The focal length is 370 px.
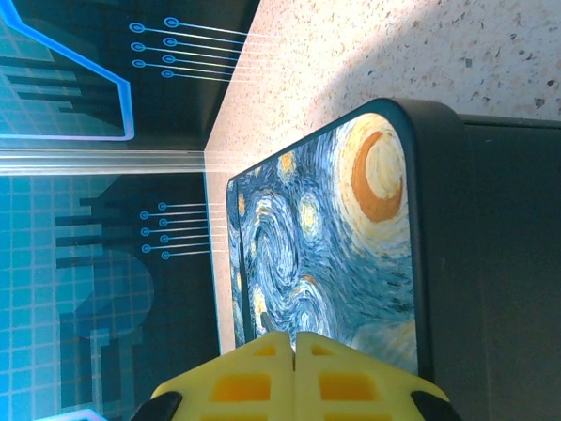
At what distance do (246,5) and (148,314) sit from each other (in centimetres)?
62.1

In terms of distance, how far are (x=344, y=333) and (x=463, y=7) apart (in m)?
0.137

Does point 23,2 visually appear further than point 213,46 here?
No

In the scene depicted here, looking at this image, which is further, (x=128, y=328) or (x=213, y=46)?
(x=128, y=328)

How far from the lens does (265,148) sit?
0.399 m

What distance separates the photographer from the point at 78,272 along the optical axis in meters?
0.748

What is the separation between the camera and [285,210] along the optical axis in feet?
0.449

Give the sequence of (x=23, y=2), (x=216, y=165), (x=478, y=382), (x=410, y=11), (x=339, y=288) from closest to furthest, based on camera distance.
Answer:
(x=478, y=382), (x=339, y=288), (x=410, y=11), (x=23, y=2), (x=216, y=165)

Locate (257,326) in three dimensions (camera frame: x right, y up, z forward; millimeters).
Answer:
(-11, -57, 180)

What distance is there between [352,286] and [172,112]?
0.632 metres

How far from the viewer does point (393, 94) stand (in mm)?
191

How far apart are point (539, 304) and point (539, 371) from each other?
0.57 inches

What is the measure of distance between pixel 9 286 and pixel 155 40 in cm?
56.0

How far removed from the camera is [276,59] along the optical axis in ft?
1.166

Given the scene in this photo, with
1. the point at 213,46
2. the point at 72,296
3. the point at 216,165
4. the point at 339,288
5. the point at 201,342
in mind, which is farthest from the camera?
the point at 201,342

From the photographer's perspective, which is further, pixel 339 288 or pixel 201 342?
pixel 201 342

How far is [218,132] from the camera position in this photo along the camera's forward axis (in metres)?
0.643

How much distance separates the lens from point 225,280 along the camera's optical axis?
2.106 feet

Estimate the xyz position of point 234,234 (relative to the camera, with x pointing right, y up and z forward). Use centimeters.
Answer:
(-2.6, -1.4, 21.0)

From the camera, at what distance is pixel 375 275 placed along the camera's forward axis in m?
0.085

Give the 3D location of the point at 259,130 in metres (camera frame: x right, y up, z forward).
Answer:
(-0.023, 0.090, 0.415)

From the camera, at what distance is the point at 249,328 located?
192 millimetres

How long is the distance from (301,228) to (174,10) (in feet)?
1.326
